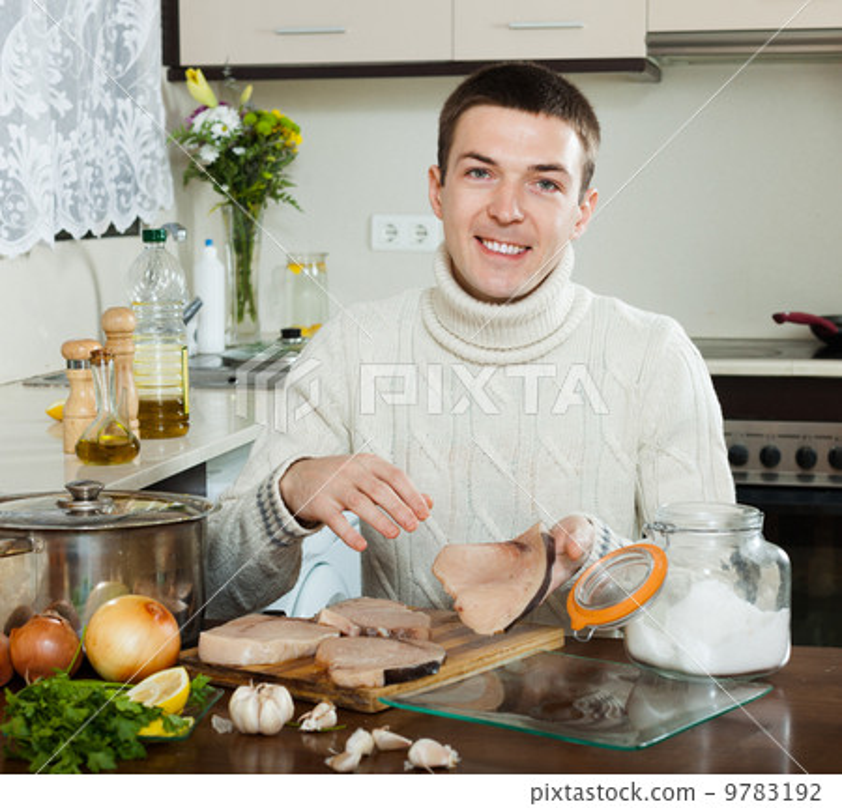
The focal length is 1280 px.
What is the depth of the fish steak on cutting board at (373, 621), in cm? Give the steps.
Edges: (317, 614), (431, 621)
Actual size ≈ 10.1 cm
Apparent size = √((431 - 317)² + (621 - 614)²) = 114 px
Distance from the camera = focal length · actual size / apparent size = 1280 · 10.1 / 114 = 113.4 cm
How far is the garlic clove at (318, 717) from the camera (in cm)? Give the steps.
Edges: (299, 718), (337, 718)
Actual size ≈ 2.8 cm
Apparent size = 337 - 299 = 38 px
Distance from the camera = focal length · actual size / apparent size = 1280 · 2.8 / 38 = 94.3 cm
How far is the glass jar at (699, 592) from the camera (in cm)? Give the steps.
Edges: (574, 591), (791, 591)
Actual size ≈ 17.6 cm
Apparent size = 791 - 574 = 217 px
Distance from the camera = focal length · actual size / apparent size = 1280 · 17.6 / 217 = 103.8 cm
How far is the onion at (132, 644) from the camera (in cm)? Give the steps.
Edges: (82, 639), (181, 639)
Actual size ≈ 8.0 cm
Apparent size = 181 - 82 = 99 px
Distance from the camera = focal length · actual size / apparent size = 1280 · 8.0 / 99 = 103.4 cm
